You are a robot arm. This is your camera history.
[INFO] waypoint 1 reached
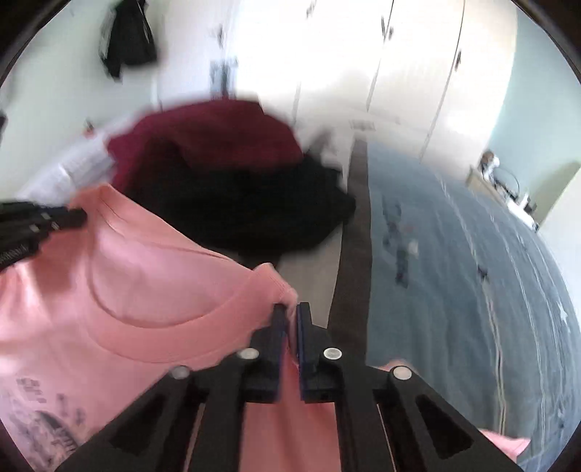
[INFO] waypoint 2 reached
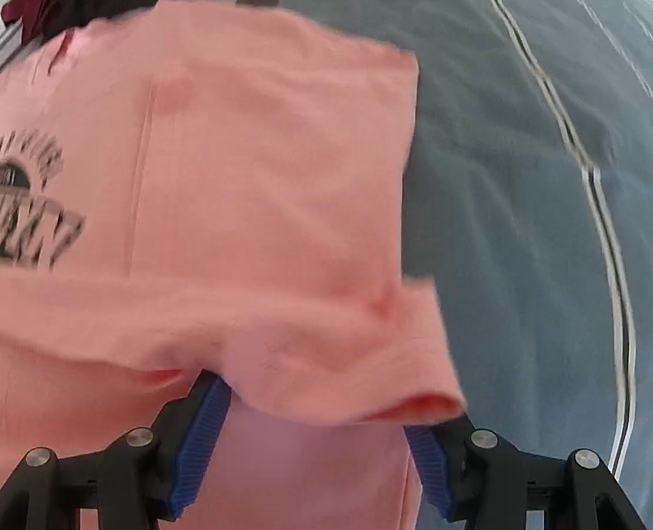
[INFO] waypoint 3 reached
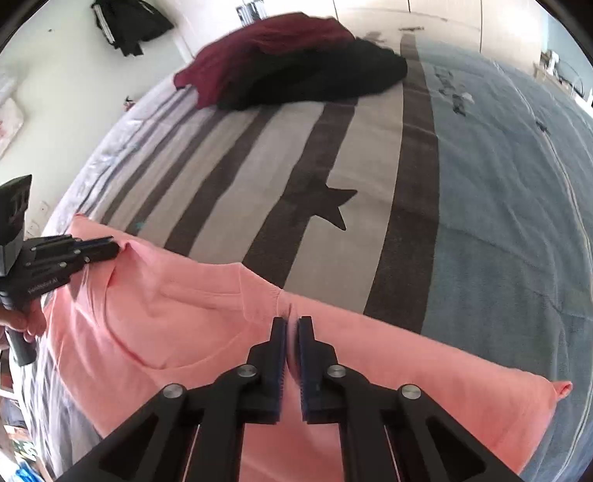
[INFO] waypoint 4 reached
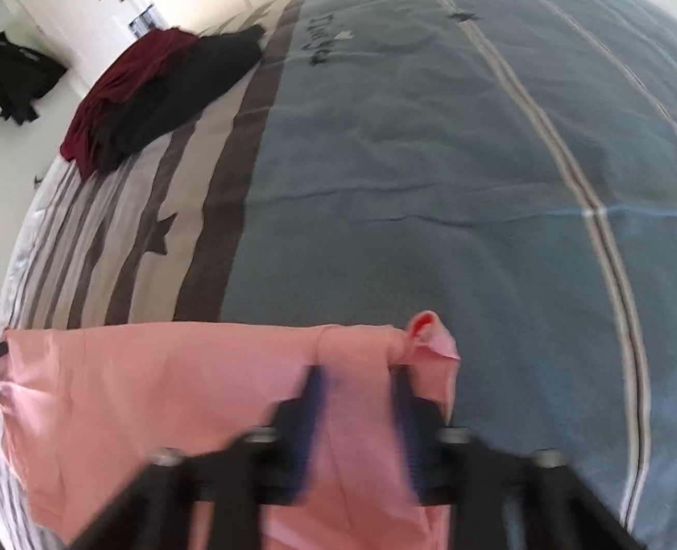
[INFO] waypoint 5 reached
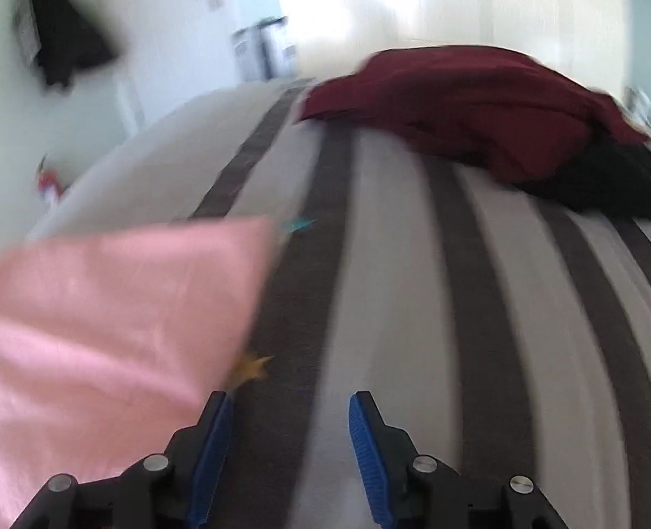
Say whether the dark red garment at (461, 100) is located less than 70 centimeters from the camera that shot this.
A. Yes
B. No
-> A
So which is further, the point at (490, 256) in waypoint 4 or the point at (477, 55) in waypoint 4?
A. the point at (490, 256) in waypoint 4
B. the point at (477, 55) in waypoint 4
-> B
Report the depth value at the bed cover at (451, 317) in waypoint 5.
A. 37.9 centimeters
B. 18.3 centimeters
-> B
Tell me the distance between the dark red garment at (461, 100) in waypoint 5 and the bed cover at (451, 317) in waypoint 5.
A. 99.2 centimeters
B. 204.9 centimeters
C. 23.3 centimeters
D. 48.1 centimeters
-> C
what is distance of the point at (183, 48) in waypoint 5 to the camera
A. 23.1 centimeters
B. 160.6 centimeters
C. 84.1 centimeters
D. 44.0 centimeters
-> B
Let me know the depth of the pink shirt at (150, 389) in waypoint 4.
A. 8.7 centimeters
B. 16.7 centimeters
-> B
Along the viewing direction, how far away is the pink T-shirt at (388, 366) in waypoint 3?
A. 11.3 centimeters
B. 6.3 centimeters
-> A
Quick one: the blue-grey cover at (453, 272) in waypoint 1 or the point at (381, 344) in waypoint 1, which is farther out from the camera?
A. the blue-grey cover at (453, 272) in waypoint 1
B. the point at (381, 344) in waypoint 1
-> A
